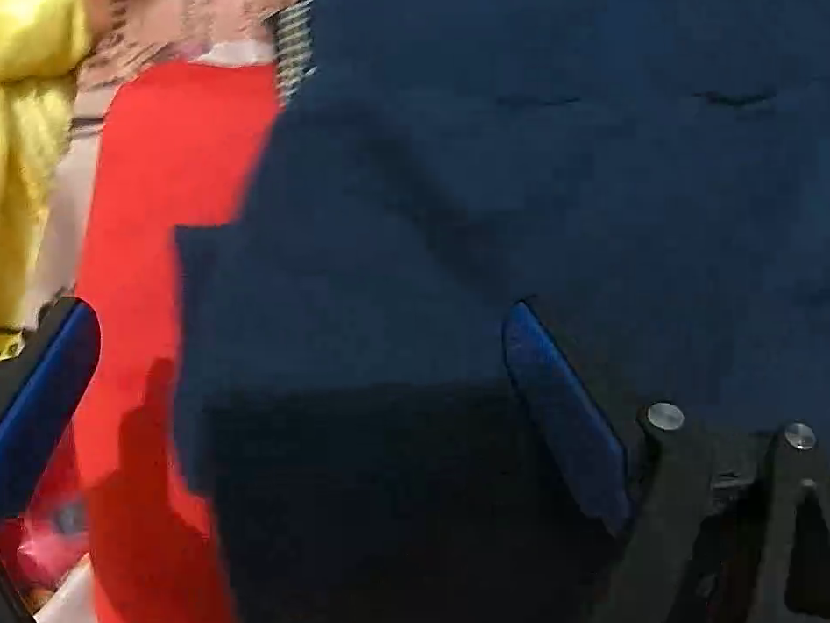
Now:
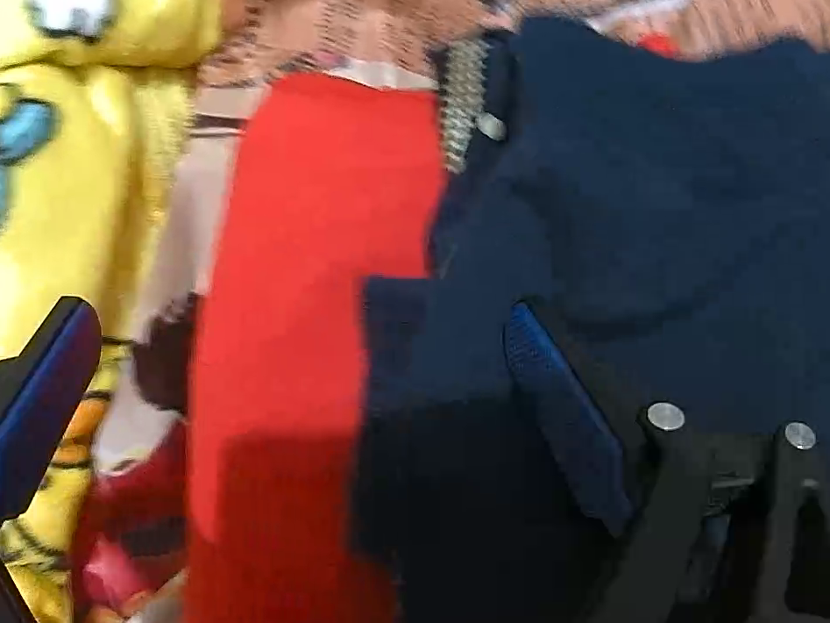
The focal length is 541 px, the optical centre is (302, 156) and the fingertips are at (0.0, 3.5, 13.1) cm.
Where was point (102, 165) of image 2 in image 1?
out of view
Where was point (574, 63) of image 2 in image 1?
[386, 3]
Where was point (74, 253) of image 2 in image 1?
out of view
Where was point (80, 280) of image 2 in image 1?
out of view
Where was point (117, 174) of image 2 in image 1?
out of view
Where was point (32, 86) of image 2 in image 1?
out of view
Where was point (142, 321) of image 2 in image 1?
[32, 309]
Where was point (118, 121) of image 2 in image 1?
out of view
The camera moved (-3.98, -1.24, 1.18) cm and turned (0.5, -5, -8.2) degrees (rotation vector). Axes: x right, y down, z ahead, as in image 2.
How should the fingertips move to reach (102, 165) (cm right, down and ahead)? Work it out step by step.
Match in image 1: out of view, so can't triangulate
Depth ≈ 18.7 cm
Right of the camera ≈ -7.3 cm
Down from the camera ≈ 0.3 cm
Offset = (right, down, depth) − fingertips = (-7.3, 0.3, 18.7) − (0.0, 3.5, 13.1) = (-7.3, -3.2, 5.6) cm
Is that point where the fingertips would close? no
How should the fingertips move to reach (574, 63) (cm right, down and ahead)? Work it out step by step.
Match in image 1: (386, 3)
Lens distortion: too large to triangulate
Depth ≈ 14.5 cm
Right of the camera ≈ 8.1 cm
Down from the camera ≈ -2.8 cm
Offset = (right, down, depth) − fingertips = (8.1, -2.8, 14.5) − (0.0, 3.5, 13.1) = (8.1, -6.3, 1.4) cm
Is that point where the fingertips would close? no
